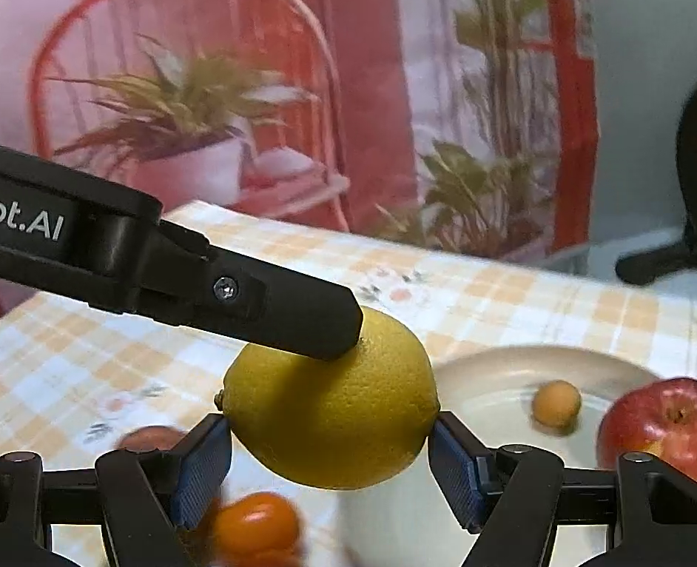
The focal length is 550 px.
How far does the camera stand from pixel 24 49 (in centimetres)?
54.5

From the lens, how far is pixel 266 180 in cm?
75.2

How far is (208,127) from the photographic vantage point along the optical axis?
27.07 inches

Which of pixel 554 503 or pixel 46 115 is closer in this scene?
pixel 554 503

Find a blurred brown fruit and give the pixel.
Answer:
(149, 438)

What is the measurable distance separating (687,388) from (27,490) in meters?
0.252

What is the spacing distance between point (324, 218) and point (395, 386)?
694 millimetres

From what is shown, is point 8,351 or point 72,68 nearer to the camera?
point 8,351

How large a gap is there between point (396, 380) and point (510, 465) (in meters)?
0.044

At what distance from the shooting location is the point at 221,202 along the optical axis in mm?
736

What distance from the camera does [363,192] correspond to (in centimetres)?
82.6

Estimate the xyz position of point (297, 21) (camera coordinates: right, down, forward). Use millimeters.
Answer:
(-66, -345, 670)

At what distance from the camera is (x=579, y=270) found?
1094 millimetres

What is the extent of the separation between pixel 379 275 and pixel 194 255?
36.9 centimetres

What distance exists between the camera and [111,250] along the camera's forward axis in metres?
0.083

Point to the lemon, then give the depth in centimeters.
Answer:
(330, 405), 12.9 centimeters

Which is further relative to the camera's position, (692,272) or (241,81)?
(692,272)

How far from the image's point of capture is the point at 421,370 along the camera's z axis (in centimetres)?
14.0

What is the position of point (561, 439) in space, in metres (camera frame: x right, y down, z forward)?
(0.116, 0.084, 0.276)
